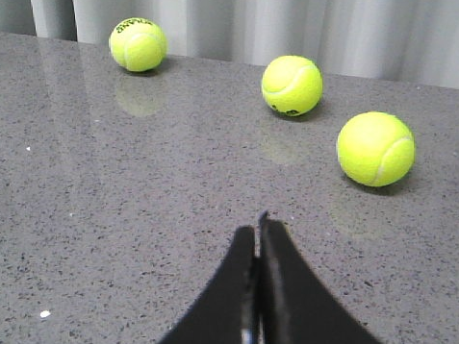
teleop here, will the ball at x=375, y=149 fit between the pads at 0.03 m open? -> no
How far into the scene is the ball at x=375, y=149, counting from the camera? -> Roughly 395 mm from the viewpoint.
